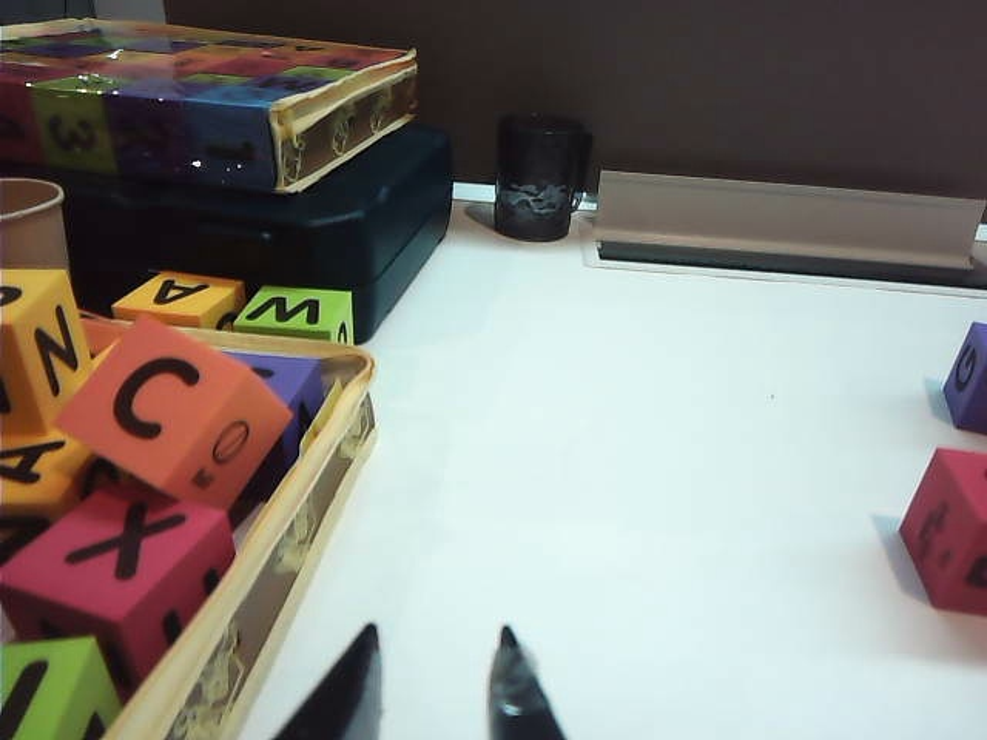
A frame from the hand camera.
What's the remaining forward stroke to the red block seen at (944, 528)?
Options: 0.168 m | 0.274 m | 0.448 m
Answer: 0.168 m
Which way to the orange block seen at (176, 412) from the tool tip, left or right?
Options: left | right
Answer: left
Figure out whether the red block seen at (944, 528) lies left or right of the hand.
Options: left | right
Answer: right
The purple block seen at (964, 389), left or right of the fingertips, and how much?
Options: 0.282 m right | 0.282 m left
Answer: 0.282 m right
In gripper-forward terms, how far away is the orange block seen at (176, 412) from the tips?
Options: 0.086 m | 0.142 m
Answer: 0.142 m
